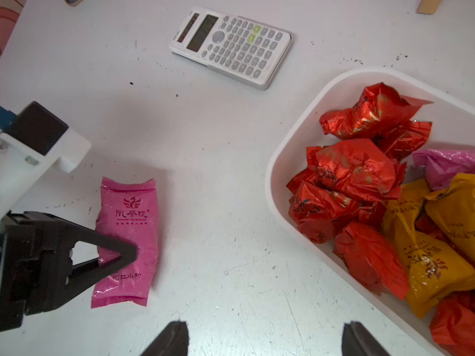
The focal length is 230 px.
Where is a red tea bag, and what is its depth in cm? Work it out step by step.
Position in the image: (381, 108)
Opposite edges: (362, 92), (384, 130)
Size in pixels = sqrt((384 - 362)^2 + (130 - 92)^2) = 44 px
Physical size: about 3.6 cm
Distance = focal length * physical size / size in pixels = 230 * 3.6 / 44 = 18.8 cm
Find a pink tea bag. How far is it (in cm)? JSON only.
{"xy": [126, 221], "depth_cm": 26.2}
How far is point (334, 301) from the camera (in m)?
0.235
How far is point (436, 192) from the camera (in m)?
0.182
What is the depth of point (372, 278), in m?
0.165
